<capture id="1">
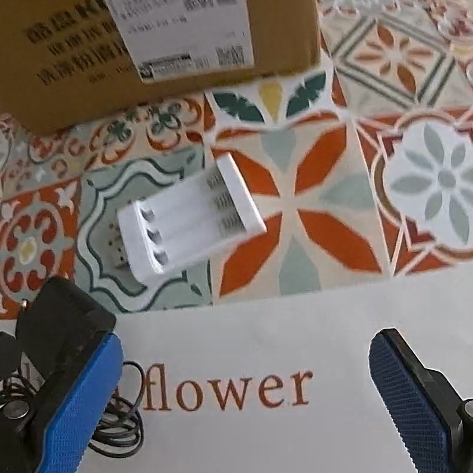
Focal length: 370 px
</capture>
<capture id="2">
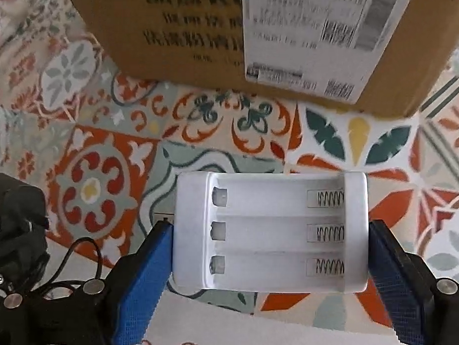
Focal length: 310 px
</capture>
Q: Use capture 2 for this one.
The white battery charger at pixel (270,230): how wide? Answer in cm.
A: 4.7
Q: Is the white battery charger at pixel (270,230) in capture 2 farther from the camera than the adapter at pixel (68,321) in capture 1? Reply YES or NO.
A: NO
